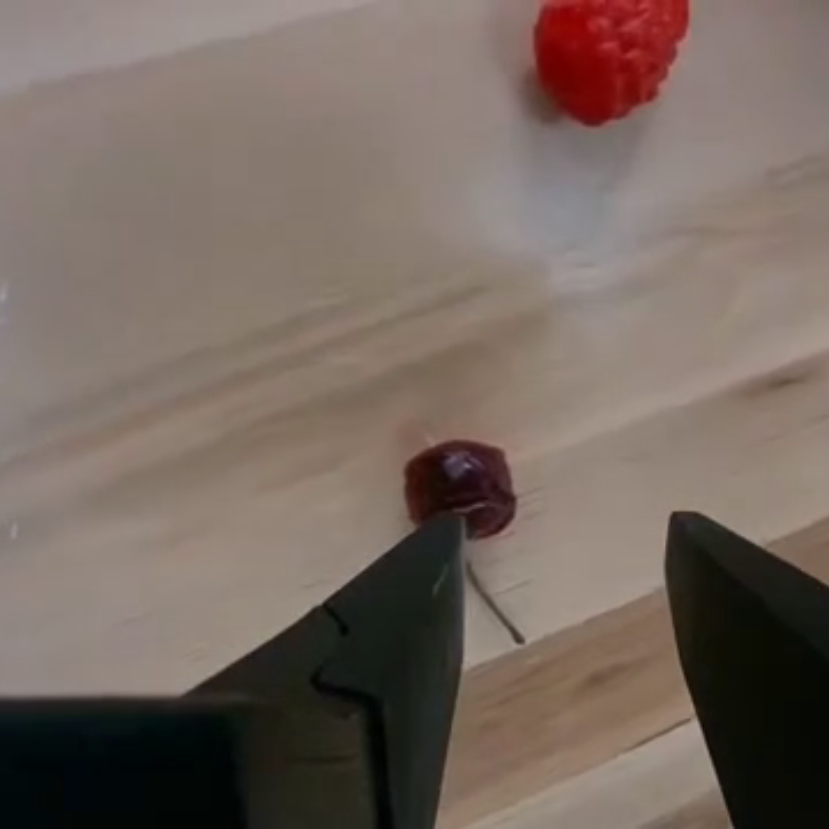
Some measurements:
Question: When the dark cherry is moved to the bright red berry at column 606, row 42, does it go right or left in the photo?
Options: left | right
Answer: right

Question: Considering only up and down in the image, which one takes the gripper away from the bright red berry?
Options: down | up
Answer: down

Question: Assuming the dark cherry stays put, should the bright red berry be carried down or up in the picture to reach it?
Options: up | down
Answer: down

